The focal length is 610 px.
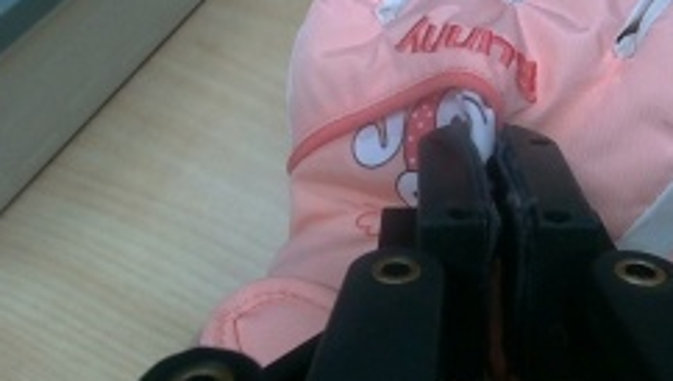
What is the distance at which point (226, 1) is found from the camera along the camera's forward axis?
1.295ft

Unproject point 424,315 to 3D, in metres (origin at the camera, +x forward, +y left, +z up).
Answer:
(0.064, -0.009, -0.013)

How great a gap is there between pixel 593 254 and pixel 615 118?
4.8 cm

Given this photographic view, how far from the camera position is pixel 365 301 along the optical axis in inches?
2.63

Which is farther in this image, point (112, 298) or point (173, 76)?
point (173, 76)

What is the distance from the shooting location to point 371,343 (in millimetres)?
60

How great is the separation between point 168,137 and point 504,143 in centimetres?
26.6

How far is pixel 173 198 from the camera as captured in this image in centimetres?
31.7

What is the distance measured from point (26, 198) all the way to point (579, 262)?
0.313m

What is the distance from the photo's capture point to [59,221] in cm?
31.7

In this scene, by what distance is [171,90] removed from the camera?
357mm

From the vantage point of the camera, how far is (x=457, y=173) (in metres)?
0.088

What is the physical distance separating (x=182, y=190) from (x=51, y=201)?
0.212ft

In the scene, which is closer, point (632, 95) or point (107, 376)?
point (632, 95)

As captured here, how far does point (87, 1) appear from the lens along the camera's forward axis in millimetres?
308

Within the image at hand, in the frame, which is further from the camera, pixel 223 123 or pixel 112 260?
pixel 223 123

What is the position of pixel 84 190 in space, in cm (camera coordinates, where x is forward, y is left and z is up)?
(32.6, 12.5, 0.1)
